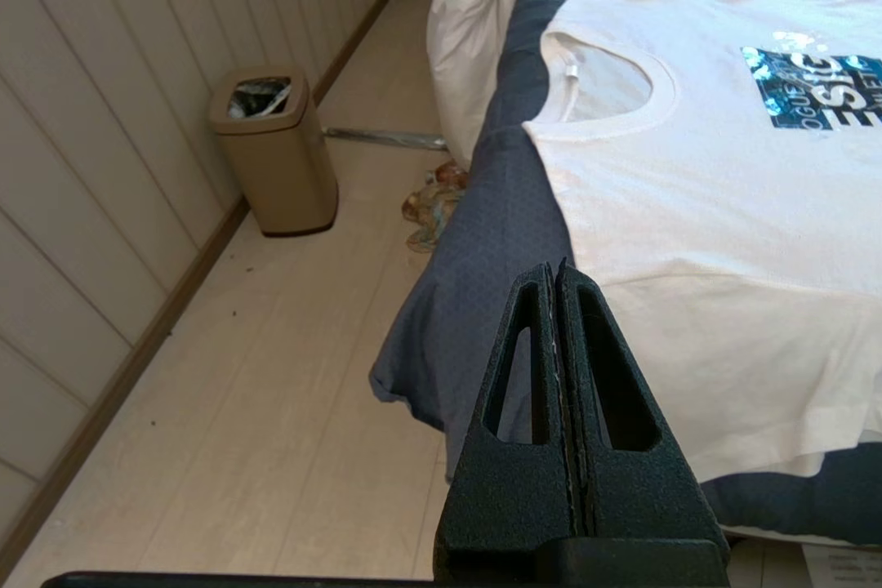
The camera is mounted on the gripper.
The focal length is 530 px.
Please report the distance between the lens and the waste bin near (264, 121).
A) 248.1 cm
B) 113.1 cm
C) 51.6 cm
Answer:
B
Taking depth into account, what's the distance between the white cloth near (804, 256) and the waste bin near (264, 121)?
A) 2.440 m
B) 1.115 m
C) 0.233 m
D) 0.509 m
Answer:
B
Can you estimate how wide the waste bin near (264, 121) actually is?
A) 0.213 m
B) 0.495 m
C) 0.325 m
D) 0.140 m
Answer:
A
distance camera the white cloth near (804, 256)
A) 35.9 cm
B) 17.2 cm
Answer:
A
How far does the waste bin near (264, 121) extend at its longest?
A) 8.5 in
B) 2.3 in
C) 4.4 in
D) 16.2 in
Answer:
D
